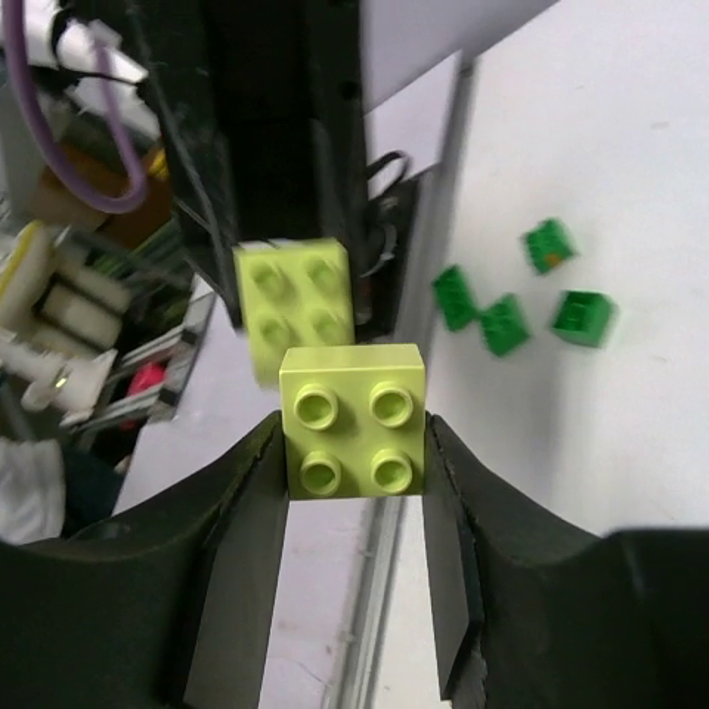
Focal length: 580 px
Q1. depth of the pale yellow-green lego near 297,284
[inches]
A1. roughly 6.8 inches

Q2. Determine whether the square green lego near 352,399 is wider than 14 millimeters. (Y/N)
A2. Y

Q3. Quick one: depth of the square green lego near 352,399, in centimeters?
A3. roughly 12.6 centimeters

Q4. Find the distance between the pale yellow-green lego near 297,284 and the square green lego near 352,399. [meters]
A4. roughly 0.061 meters

